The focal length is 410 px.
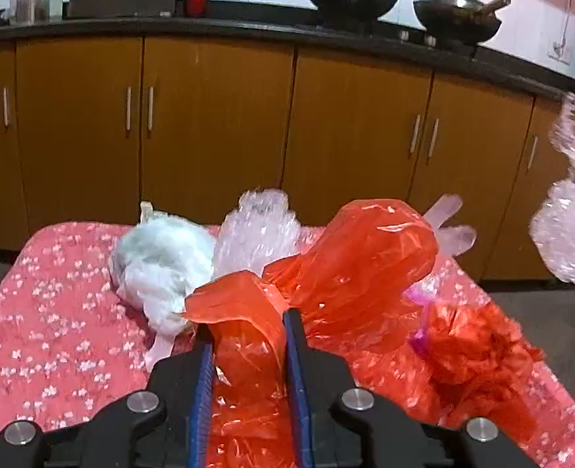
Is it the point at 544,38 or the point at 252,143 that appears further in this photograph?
the point at 544,38

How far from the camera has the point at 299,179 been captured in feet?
3.621

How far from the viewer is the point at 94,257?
415mm

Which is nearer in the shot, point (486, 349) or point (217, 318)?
point (217, 318)

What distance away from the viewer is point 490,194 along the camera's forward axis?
119.0cm

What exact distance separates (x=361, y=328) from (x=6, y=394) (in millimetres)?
271

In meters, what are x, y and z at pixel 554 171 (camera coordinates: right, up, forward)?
(0.929, 0.205, 1.174)

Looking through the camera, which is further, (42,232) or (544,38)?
(544,38)

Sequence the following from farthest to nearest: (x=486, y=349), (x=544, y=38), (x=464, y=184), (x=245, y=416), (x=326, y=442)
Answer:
(x=544, y=38), (x=464, y=184), (x=486, y=349), (x=245, y=416), (x=326, y=442)

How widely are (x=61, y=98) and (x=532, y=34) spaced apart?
1.932 metres

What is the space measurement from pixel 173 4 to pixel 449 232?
1.389 meters

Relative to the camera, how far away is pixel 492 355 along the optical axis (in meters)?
0.290

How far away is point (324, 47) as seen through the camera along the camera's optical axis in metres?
0.947

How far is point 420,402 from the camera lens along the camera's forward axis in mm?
261

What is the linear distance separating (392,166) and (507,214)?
1.570 ft

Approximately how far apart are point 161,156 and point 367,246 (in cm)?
98.3

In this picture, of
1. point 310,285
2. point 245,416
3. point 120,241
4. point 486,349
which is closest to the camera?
point 245,416

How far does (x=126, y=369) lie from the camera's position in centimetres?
29.2

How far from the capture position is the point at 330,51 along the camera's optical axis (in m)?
0.954

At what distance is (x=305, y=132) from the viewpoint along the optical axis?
1045mm

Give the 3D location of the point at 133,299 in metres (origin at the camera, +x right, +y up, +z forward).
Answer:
(-0.131, -0.057, 0.327)

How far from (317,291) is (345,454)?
7.4 cm

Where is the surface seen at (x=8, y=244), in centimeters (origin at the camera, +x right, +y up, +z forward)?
(-89.6, -4.2, 109.3)
